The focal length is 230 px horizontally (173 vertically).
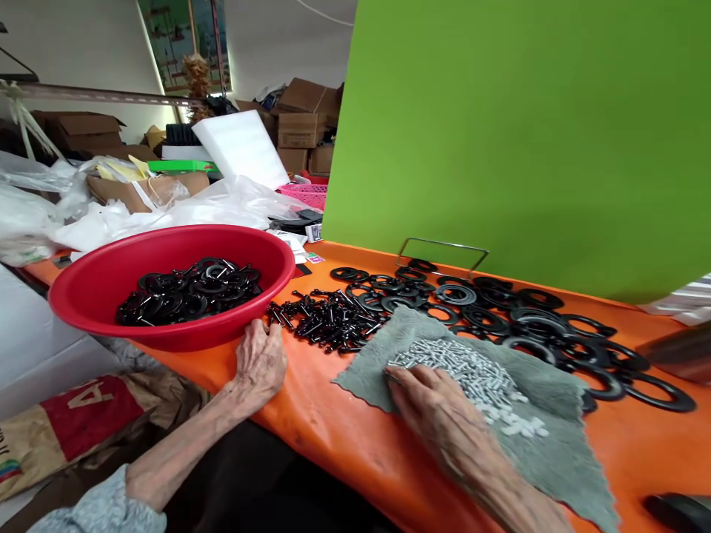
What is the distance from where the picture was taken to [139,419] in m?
0.414

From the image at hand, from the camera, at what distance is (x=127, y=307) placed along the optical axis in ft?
0.942

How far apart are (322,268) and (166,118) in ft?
13.956

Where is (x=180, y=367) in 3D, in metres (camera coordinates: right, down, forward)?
(-0.242, 0.197, 0.273)

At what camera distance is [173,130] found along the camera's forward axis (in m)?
0.649

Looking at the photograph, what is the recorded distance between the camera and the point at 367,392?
1.034 ft

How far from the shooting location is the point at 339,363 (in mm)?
345

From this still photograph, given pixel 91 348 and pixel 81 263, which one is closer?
pixel 81 263

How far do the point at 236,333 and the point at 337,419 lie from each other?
0.181m

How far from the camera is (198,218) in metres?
0.522

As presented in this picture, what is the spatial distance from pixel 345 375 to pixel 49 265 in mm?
796

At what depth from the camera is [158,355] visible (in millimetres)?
273

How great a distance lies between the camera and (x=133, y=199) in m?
0.479

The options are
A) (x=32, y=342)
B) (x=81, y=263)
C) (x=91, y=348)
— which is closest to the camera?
(x=81, y=263)

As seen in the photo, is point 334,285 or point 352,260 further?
point 352,260

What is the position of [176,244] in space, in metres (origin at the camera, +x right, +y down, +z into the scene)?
(-0.360, -0.063, 0.392)

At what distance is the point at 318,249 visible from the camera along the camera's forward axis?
0.634m

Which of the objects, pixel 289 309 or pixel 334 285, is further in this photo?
pixel 334 285

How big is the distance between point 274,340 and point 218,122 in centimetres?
82.7

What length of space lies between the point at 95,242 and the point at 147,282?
0.327m

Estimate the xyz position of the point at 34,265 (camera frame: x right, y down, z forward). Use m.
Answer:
(-0.804, -0.003, 0.351)

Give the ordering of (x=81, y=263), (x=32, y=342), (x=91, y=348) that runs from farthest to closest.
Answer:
1. (x=91, y=348)
2. (x=32, y=342)
3. (x=81, y=263)

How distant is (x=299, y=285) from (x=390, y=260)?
0.270m
